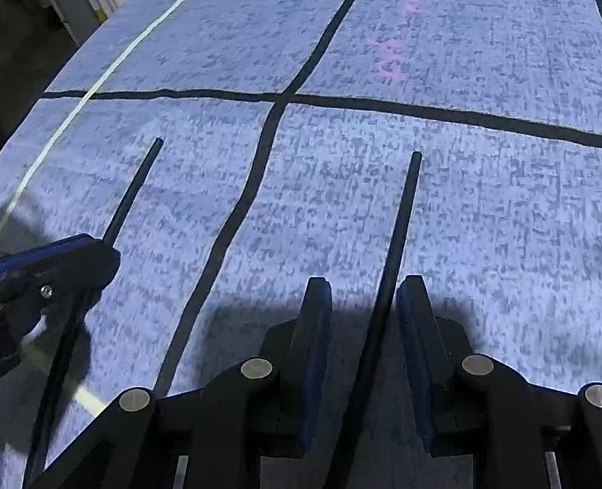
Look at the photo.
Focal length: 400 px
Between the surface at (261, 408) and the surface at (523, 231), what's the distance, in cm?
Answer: 10.1 cm
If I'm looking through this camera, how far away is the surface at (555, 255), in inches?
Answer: 4.5 in
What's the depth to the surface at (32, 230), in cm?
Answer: 19.0 cm
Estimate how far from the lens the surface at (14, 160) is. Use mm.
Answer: 233 mm
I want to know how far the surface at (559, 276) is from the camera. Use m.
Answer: 0.110 m
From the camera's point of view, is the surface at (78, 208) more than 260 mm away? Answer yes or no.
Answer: No
